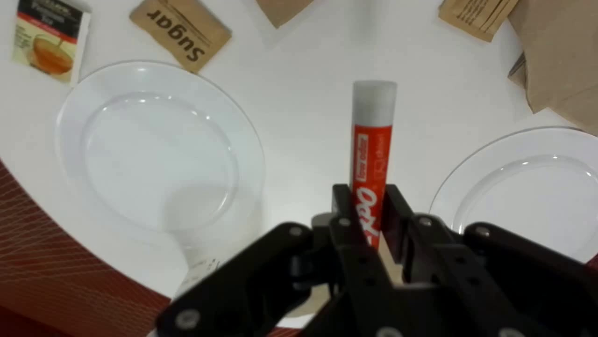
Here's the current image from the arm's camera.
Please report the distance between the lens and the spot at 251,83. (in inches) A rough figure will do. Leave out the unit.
11
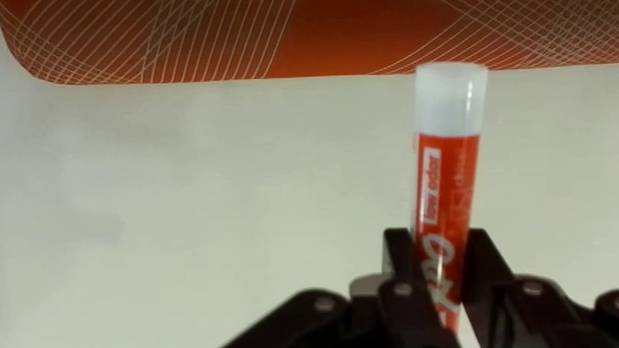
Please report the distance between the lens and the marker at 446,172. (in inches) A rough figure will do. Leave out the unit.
6
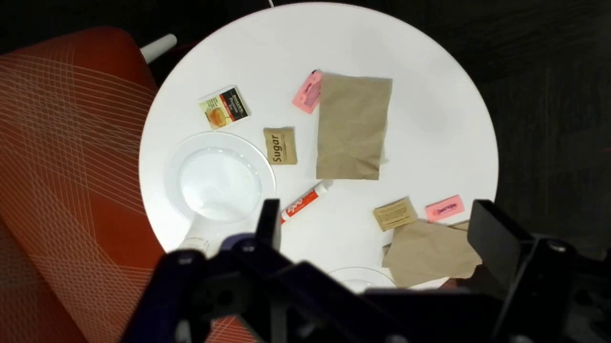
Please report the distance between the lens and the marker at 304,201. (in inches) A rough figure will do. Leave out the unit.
23
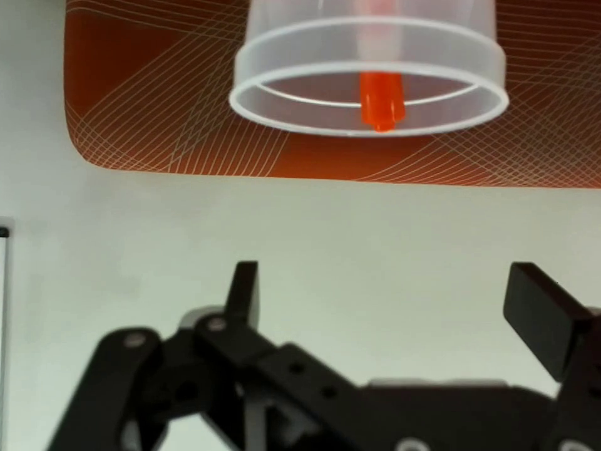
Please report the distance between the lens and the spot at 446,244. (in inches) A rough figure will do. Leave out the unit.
42
